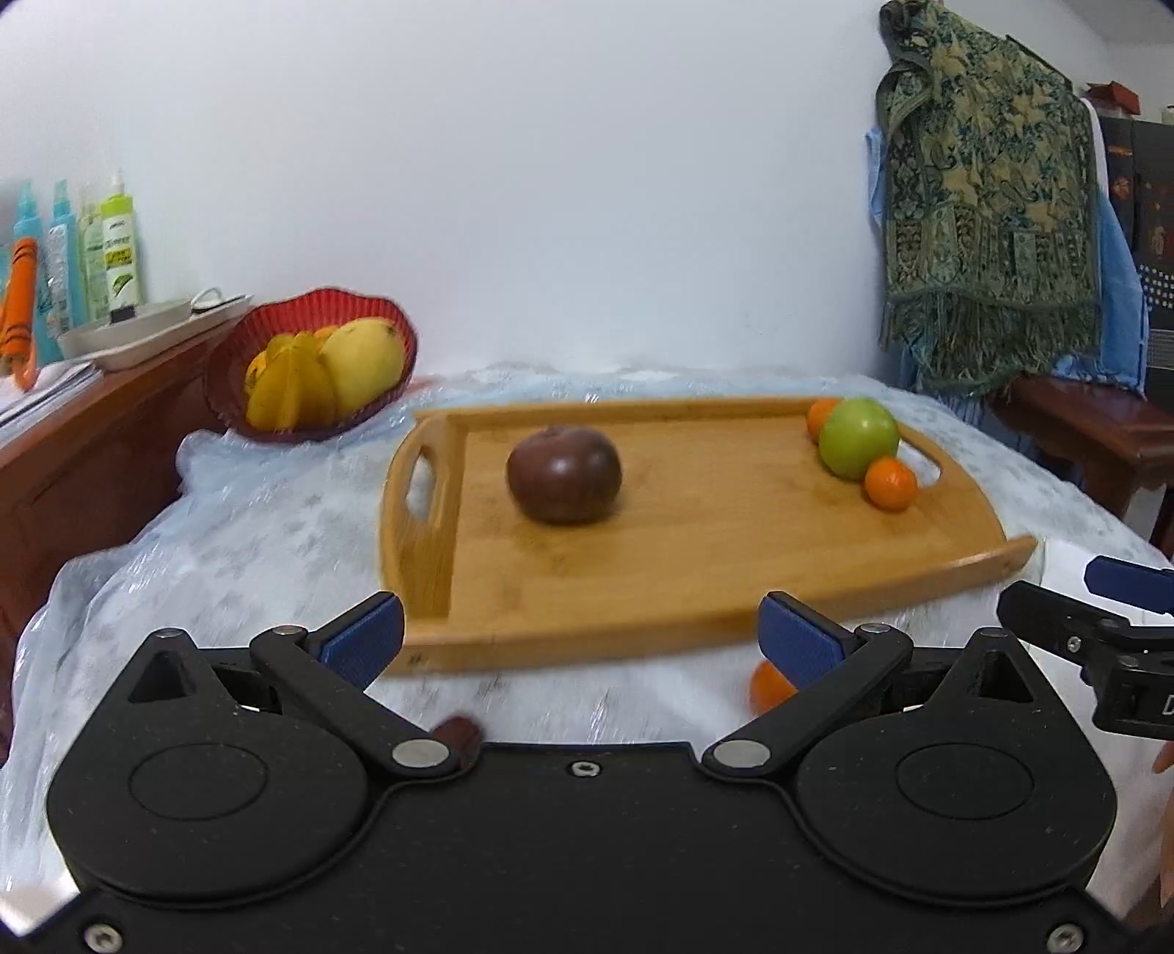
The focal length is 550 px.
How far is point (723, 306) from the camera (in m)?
0.75
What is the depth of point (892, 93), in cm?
60.0
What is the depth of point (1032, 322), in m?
0.67
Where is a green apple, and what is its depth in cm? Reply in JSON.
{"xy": [858, 432], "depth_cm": 33.6}
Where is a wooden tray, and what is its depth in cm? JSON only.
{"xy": [731, 508], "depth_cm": 32.7}
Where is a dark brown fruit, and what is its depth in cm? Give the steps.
Location: (564, 475)
Edges: (506, 475), (621, 475)
Size in the image = 621 - 506 = 115 px
Physical size ≈ 6.4 cm
Distance from the camera = focal length · physical size / size in the image = 550 · 6.4 / 115 = 30.6 cm
